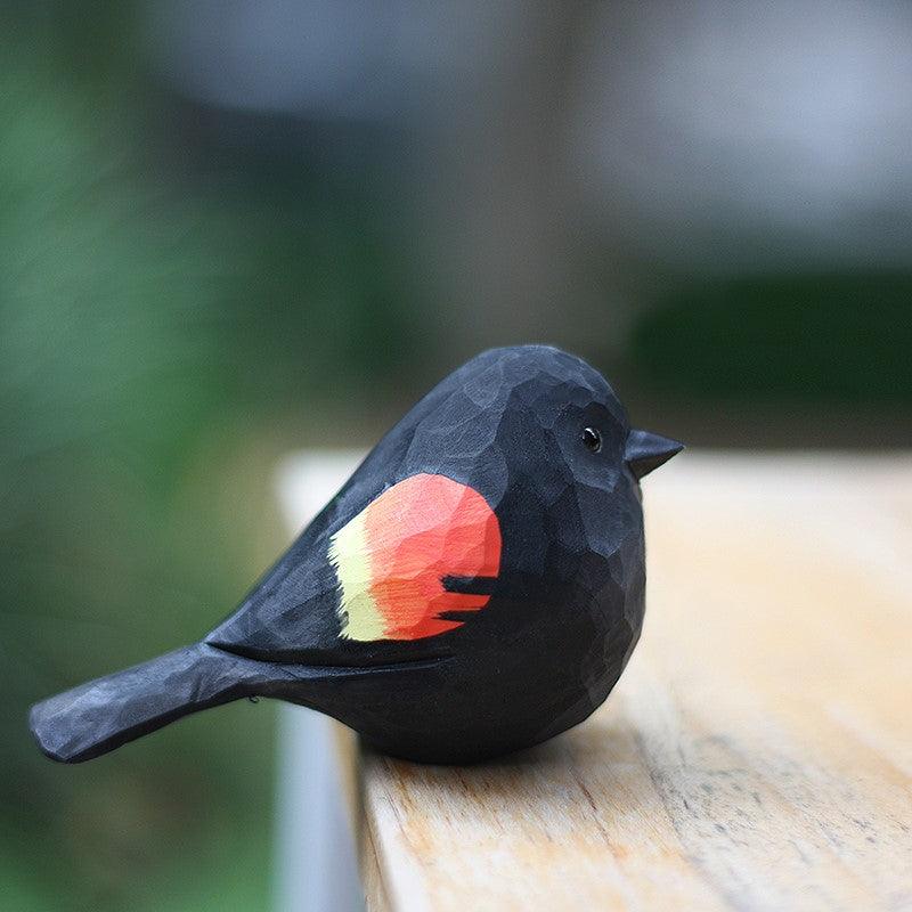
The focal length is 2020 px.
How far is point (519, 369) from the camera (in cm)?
30.1
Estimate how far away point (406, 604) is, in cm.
28.4
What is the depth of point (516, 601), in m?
0.28
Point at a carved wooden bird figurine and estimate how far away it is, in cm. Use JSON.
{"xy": [431, 583], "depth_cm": 28.4}
